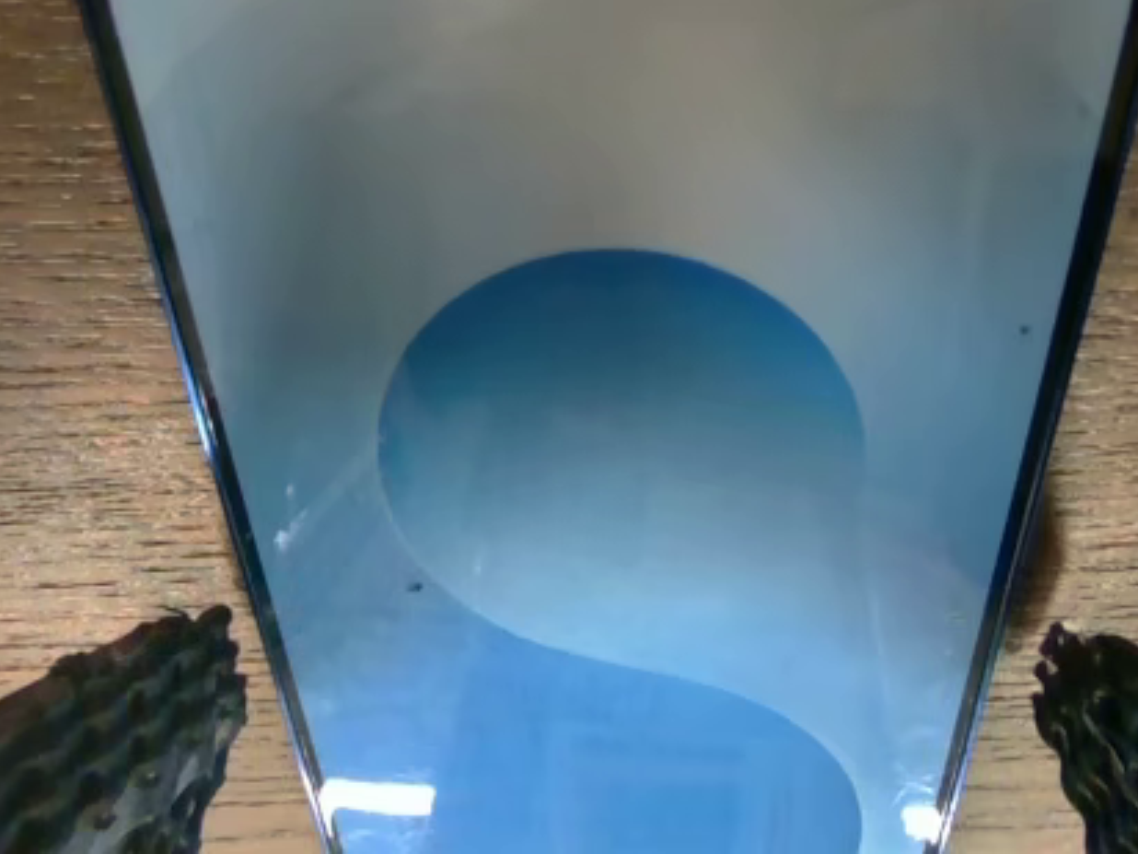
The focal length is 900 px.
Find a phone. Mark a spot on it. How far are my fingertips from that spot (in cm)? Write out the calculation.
Where the fingertips would meet: pixel (649, 675), depth ≈ 9.5 cm
Phone: pixel (622, 145), depth ≈ 6.9 cm
Forward = object depth - fingertip depth = 6.9 - 9.5 = -2.6 cm
Right of the fingertips ≈ -0.2 cm
Down from the fingertips ≈ -5.0 cm
Total distance = sqrt(forward^2 + right^2 + down^2) = sqrt((-2.6)^2 + (-0.2)^2 + (-5.0)^2) = 5.6 cm
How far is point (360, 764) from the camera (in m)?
0.10
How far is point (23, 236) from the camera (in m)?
0.08
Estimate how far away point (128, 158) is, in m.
0.07
